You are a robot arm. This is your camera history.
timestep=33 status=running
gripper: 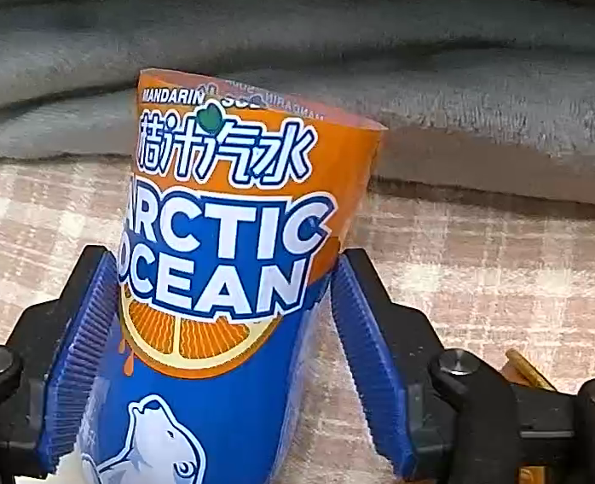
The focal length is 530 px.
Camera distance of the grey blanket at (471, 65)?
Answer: 0.144 m
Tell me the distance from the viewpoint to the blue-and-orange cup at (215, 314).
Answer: 0.104 m
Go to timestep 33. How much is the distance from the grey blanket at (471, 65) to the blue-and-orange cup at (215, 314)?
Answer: 0.102 m
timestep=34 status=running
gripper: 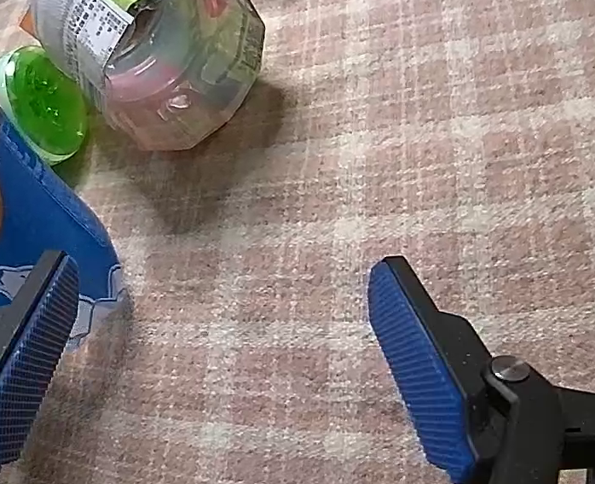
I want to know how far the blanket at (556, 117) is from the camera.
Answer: 0.182 m
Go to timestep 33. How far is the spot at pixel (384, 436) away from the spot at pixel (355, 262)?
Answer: 0.043 m
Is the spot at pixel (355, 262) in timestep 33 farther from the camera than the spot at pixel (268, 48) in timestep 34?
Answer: No
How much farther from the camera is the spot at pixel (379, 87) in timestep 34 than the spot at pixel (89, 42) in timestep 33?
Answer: 0.041 m
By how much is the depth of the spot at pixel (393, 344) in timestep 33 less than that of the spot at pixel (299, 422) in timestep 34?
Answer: 0.087 m
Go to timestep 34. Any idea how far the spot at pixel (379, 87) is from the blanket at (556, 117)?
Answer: 0.078 m
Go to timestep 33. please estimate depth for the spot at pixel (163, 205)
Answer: 0.100 m
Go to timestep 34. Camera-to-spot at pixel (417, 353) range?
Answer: 0.096 m
